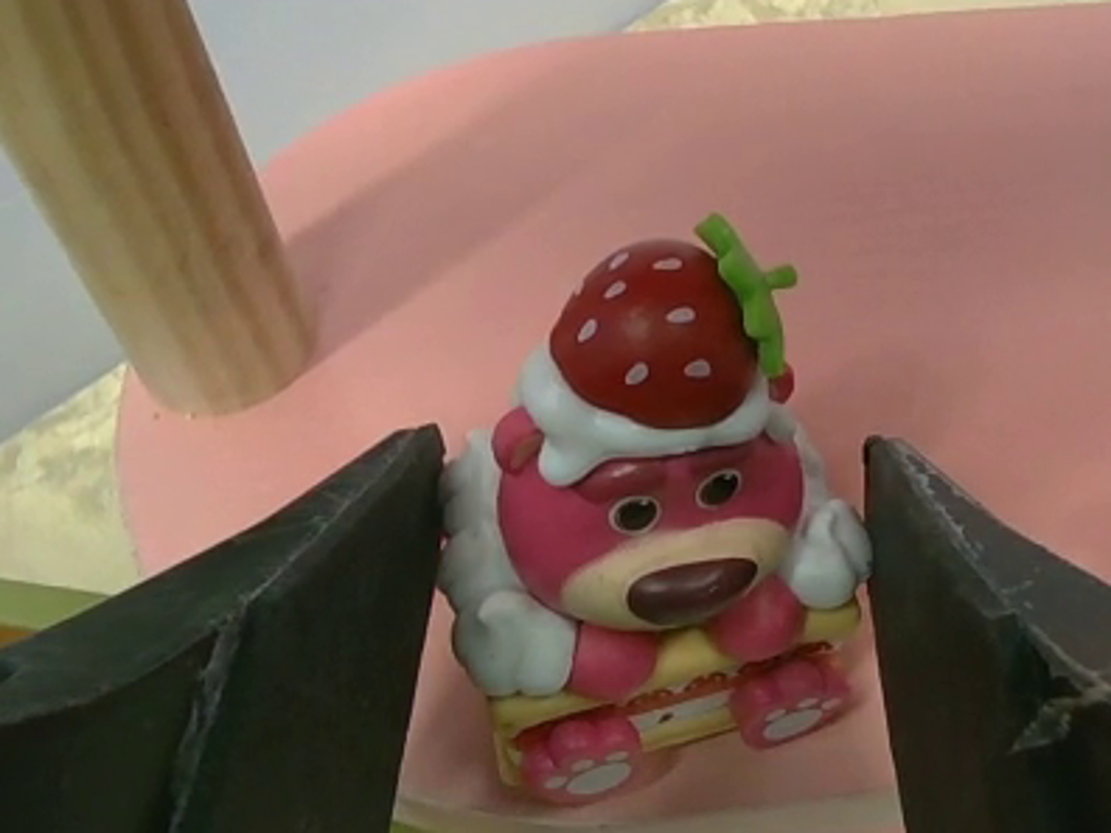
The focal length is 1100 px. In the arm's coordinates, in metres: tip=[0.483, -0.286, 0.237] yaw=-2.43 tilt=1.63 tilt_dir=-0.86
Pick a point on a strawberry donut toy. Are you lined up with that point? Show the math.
Strawberry donut toy: pixel (655, 559)
Going straight down, the gripper lands at: (653, 461)
Gap right in the image: about 0.003 m
Gap up in the image: about -0.026 m
Image right, in the arm's axes = (cos(yaw), sin(yaw)) = (cos(-2.43), sin(-2.43)) = (-0.757, -0.653)
Image up, in the arm's axes = (-sin(yaw), cos(yaw)) = (0.653, -0.757)
Move = gap right * image right + gap up * image up = 0.003 * (-0.757, -0.653) + (-0.026) * (0.653, -0.757) = (-0.019, 0.018) m
New position = tip + move = (0.483, -0.286) + (-0.019, 0.018) = (0.464, -0.268) m
Length of the move = sqrt((-0.019)^2 + 0.018^2) = 0.026 m
Lined up (within 0.02 m)? 0.026 >= 0.02, so no
